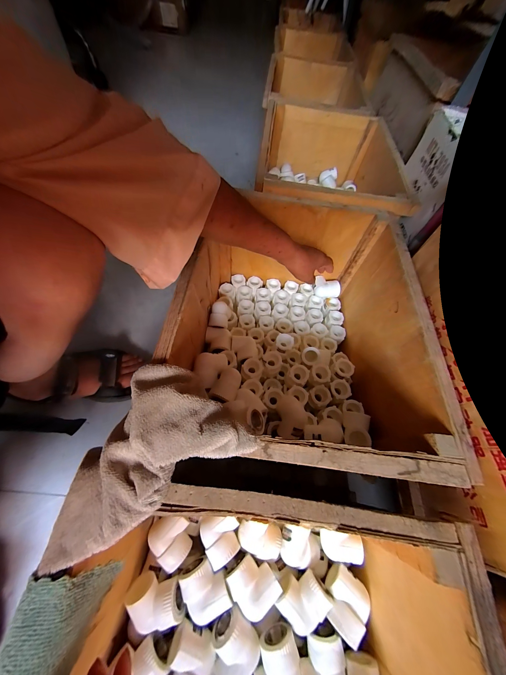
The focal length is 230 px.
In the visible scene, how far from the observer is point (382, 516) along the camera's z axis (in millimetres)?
200

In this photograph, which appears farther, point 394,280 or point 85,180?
point 394,280

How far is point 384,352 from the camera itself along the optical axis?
374mm

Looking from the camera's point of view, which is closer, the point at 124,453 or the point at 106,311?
the point at 124,453

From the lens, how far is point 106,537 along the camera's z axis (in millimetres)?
173

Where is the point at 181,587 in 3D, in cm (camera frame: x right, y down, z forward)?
(-8.6, 30.1, 27.6)

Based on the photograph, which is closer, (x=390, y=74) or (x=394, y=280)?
(x=394, y=280)

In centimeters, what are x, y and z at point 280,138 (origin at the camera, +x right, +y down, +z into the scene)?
(7.9, -58.3, 66.9)

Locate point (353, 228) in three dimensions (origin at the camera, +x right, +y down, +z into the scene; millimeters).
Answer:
(194, -211, 441)

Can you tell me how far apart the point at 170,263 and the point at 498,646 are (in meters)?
0.400

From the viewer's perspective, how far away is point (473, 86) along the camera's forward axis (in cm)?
39.5

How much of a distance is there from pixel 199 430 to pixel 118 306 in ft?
1.473

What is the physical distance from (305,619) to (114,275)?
65.7 centimetres

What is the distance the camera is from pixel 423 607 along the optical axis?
0.223 m

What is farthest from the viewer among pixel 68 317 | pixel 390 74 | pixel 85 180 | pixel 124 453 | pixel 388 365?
pixel 390 74

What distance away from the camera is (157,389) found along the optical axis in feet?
0.712

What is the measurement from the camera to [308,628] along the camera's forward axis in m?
0.274

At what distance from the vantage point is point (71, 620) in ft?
0.522

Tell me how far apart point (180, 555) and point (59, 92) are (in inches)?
17.69

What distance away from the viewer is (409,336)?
319 mm

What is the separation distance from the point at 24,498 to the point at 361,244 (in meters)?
0.755

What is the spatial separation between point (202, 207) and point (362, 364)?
0.391 m

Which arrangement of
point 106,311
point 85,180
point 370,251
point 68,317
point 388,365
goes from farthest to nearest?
point 106,311
point 370,251
point 388,365
point 68,317
point 85,180
